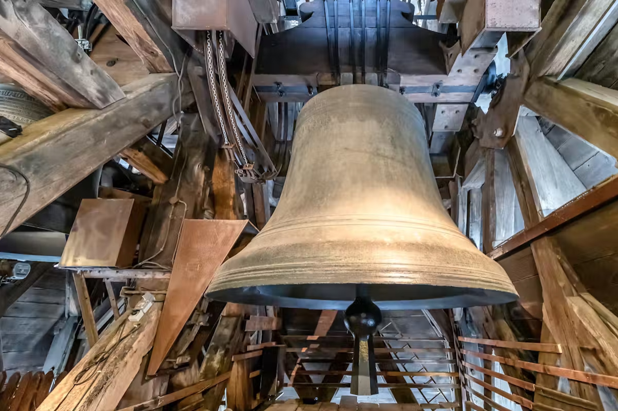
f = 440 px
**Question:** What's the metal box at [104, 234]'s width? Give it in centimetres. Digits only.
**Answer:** 55.7

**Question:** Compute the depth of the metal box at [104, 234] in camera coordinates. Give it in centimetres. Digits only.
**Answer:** 310.5

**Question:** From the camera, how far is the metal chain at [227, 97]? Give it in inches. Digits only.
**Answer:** 120.8

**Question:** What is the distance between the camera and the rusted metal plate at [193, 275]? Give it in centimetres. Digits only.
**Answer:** 308.0

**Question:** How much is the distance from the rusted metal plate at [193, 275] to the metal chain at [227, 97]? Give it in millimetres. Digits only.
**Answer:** 1268

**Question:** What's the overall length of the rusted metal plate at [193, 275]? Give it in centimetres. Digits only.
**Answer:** 120.1

